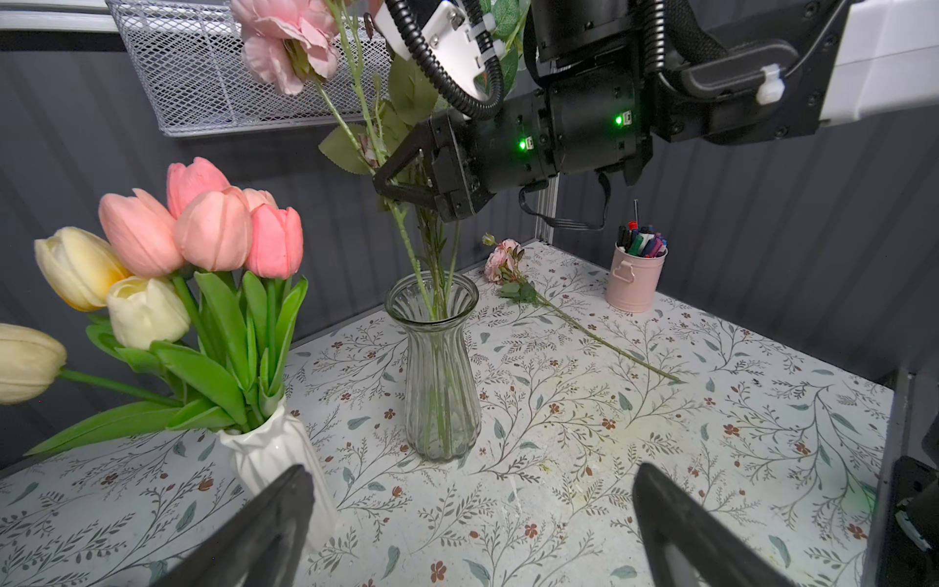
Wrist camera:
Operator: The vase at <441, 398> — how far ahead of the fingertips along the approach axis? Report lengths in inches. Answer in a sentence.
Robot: Along the tool axis, the vase at <441, 398> sits beyond the tool tip by 8.2 in.
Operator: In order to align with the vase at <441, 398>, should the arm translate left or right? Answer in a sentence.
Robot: With respect to the fingers, the vase at <441, 398> is located on the left.
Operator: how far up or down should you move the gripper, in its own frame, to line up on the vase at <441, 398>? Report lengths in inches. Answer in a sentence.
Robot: The gripper's vertical error to the vase at <441, 398>, expressed in its own frame, is 6.7 in down.
